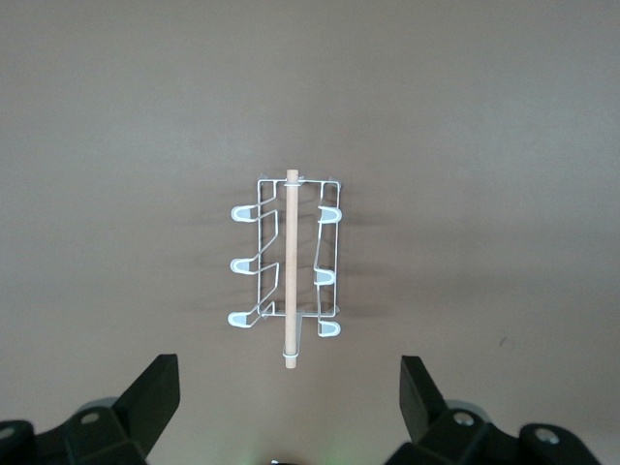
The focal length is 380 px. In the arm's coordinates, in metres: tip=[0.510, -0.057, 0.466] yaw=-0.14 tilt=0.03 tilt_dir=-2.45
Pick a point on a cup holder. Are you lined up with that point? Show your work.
Cup holder: pixel (290, 262)
Where the gripper would land: (312, 243)
Offset right in the picture ≈ -0.023 m
Offset up in the picture ≈ 0.000 m
Picture right, in the arm's axes = (cos(yaw), sin(yaw)) = (cos(-0.14), sin(-0.14)) = (0.990, -0.140)
Picture up, in the arm's axes = (-sin(yaw), cos(yaw)) = (0.140, 0.990)
Move = offset right · picture right + offset up · picture up = -0.023 · (0.990, -0.140) + 0.000 · (0.140, 0.990) = (-0.023, 0.003) m
New position = tip + move = (0.510, -0.057) + (-0.023, 0.003) = (0.487, -0.054) m
Length of the move = √((-0.023)² + 0.003²) = 0.023 m
Lined up (within 0.02 m)? 0.023 ≥ 0.02, so no
